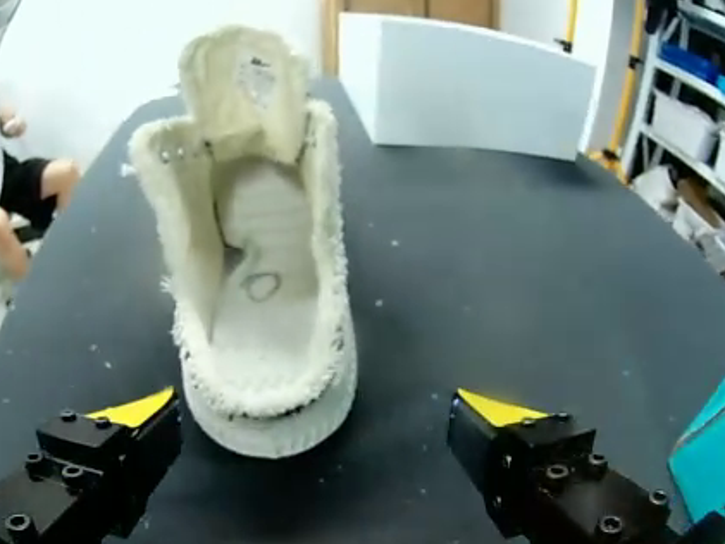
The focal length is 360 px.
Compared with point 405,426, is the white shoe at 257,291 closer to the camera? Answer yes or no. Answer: no
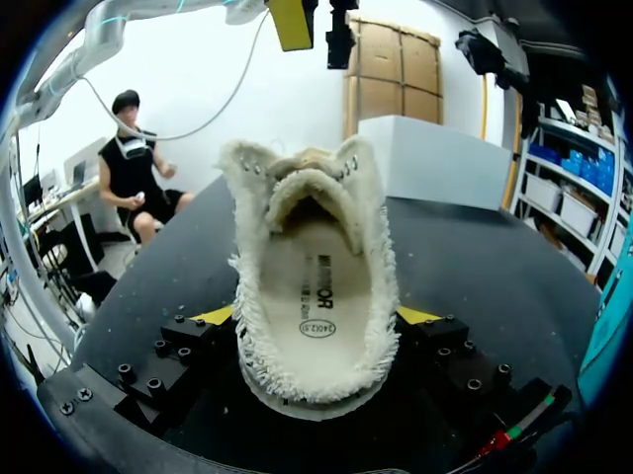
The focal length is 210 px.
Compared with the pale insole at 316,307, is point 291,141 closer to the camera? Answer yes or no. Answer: no
